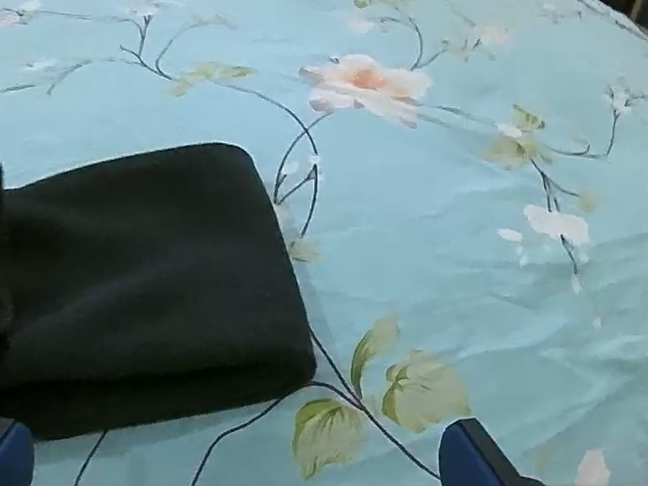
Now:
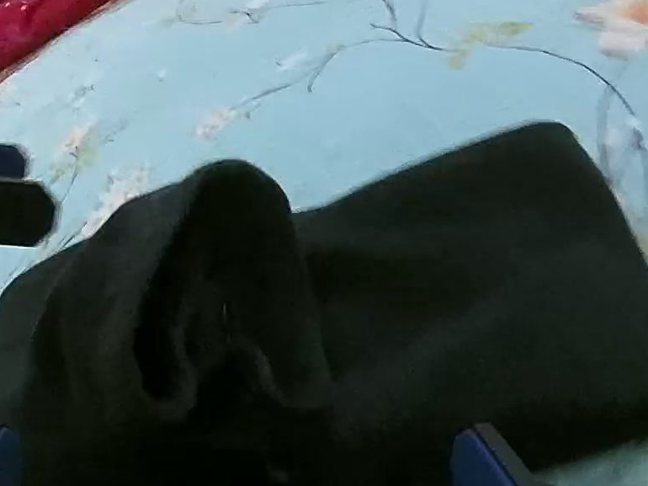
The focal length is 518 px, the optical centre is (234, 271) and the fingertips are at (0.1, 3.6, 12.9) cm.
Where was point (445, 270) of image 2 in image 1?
[118, 246]
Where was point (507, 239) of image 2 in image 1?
[174, 228]
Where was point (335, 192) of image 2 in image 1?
[39, 177]
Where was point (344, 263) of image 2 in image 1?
[35, 231]
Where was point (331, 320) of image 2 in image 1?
[18, 273]
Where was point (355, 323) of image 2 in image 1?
[37, 277]
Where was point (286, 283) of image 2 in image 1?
out of view
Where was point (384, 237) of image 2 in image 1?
[71, 214]
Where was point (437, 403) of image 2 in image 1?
[96, 346]
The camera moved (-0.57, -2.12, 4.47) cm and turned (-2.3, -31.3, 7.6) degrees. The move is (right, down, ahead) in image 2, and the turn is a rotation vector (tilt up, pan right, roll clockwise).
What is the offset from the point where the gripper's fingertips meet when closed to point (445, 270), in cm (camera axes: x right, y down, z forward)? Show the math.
Match in image 1: (118, 246)
Lens distortion: small
Corrected for the turn = (118, 246) rotated by (2.3, 31.3, -7.6) degrees = (404, 220)
Parallax in y = 220 - 270 = -50 px
Pixels from centre = 220 - 271 = -51 px
Depth = (focal length · move down - pixels from centre · move ahead) / parallax = (518 · (-2.12) - (-51) · 4.47) / (-50) = (-1098.16 - (-227.97)) / (-50) = -870.19 / (-50) = 17.4 cm
Right of the camera ≈ 7.5 cm
Down from the camera ≈ 0.0 cm
From the fingertips = (right, down, depth) - fingertips = (7.5, 0.0, 17.4) - (0.1, 3.6, 12.9) = (7.4, -3.6, 4.5) cm
Between the fingers? no
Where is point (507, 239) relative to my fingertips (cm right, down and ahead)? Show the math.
Match in image 1: (174, 228)
Lens distortion: too large to triangulate
Depth by eye ≈ 16.5 cm
Right of the camera ≈ 9.6 cm
Down from the camera ≈ -1.1 cm
From the fingertips = (right, down, depth) - fingertips = (9.6, -1.1, 16.5) - (0.1, 3.6, 12.9) = (9.5, -4.7, 3.6) cm
Between the fingers? no
